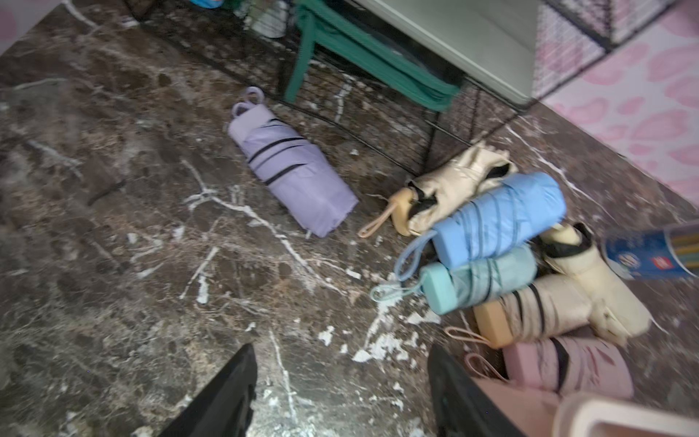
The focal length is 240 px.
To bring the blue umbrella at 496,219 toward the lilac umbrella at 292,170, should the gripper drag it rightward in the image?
no
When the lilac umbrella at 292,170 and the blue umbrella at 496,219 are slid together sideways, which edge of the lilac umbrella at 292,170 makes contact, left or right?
right
